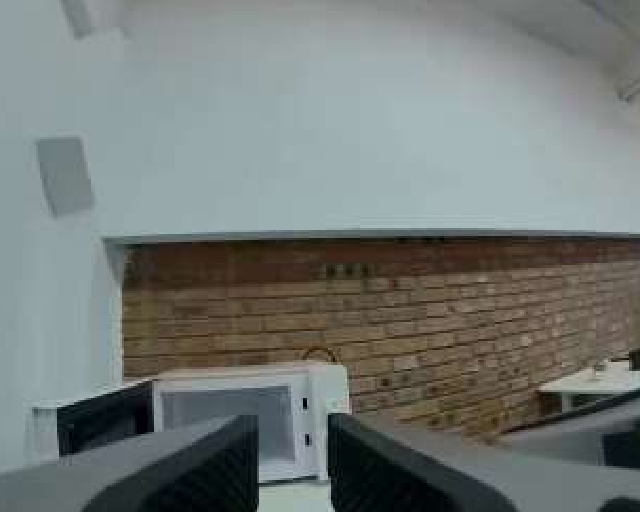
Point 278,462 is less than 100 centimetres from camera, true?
yes
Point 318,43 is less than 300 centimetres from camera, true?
yes
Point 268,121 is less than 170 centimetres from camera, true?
yes
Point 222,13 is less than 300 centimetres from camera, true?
yes
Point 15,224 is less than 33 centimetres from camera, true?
no
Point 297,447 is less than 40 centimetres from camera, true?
no
